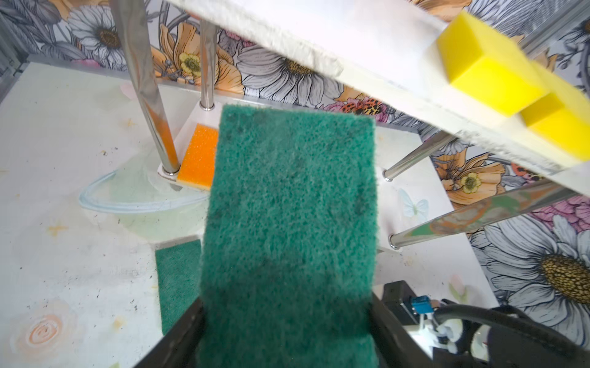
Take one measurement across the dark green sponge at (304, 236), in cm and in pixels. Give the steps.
True size ≈ 6.7 cm
Edge pixels: (203, 236), (376, 236)
Apparent size = 376 − 203 = 173 px
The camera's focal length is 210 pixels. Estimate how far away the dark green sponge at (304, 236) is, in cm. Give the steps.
Depth = focal length × true size / apparent size = 210 × 6.7 / 173 = 8.1 cm
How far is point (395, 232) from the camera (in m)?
0.453
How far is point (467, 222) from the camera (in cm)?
31.3
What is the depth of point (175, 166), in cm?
34.8
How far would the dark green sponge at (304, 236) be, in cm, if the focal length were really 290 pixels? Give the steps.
Depth = focal length × true size / apparent size = 290 × 6.7 / 173 = 11.2 cm
